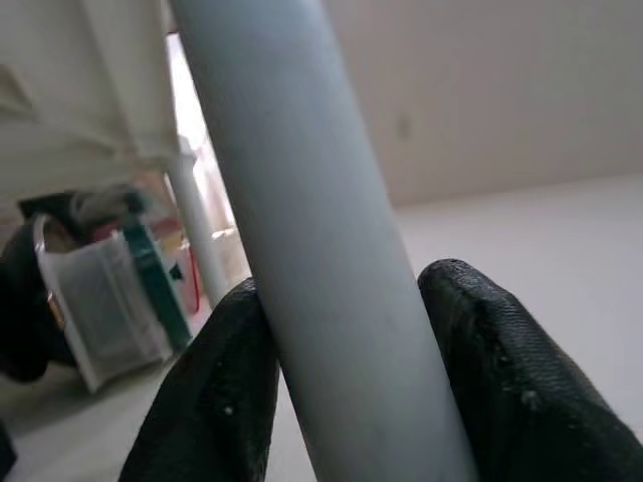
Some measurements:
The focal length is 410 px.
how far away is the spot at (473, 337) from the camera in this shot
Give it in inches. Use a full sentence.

Seen from the camera, the spot at (473, 337) lies at a depth of 3 in.

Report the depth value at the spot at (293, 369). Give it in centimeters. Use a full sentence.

Relative to the camera, the spot at (293, 369) sits at a depth of 7 cm.

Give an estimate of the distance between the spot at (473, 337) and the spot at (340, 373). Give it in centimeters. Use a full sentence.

Measured in 3D, the distance from the spot at (473, 337) to the spot at (340, 373) is 2 cm.

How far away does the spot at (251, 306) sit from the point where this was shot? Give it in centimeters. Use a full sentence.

The spot at (251, 306) is at a depth of 7 cm.

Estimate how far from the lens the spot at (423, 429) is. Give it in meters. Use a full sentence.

The depth of the spot at (423, 429) is 0.07 m.

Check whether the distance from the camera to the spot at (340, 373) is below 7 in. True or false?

True

